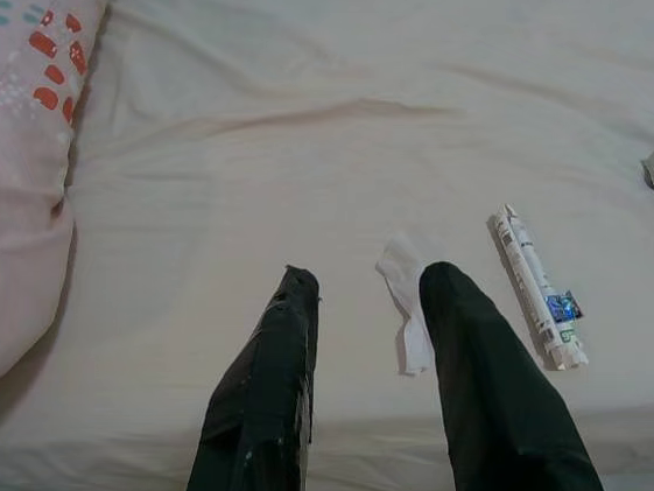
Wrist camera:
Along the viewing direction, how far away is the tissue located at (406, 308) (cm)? Approximately 33.4cm
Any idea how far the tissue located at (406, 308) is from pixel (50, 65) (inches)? Approximately 13.6in
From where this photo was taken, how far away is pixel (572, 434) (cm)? Approximately 6.3cm
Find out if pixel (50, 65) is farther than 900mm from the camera No
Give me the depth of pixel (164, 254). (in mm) Approximately 362mm
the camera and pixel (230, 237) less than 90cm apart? Yes
